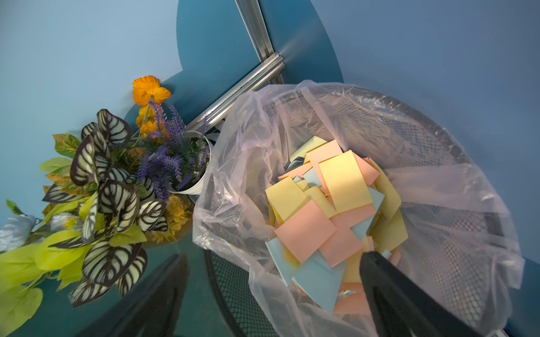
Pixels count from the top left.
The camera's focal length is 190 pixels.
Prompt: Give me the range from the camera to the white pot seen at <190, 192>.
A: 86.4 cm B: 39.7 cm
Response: B

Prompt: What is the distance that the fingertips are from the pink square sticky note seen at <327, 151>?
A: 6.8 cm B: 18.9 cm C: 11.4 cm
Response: B

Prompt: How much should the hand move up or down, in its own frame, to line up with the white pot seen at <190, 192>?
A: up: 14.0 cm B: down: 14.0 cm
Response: B

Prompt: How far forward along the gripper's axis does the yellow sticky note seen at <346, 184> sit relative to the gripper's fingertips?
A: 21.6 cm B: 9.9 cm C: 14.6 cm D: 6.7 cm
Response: C

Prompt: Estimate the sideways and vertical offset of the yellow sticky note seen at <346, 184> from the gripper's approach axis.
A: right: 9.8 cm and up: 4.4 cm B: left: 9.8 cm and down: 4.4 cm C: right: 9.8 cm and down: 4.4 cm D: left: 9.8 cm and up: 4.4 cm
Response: C

